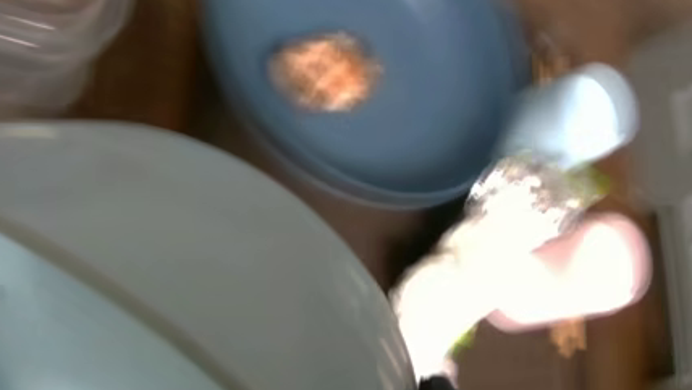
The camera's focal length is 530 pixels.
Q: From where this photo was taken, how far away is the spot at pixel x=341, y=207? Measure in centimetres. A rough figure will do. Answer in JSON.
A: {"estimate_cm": 32}
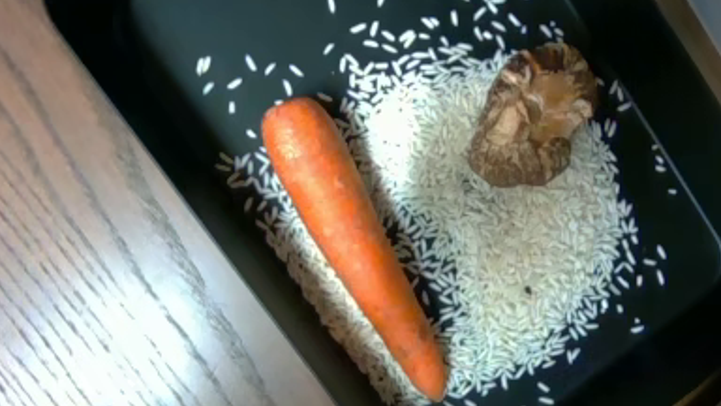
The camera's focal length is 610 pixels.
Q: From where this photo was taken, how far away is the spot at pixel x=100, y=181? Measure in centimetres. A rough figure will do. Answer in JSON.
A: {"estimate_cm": 26}
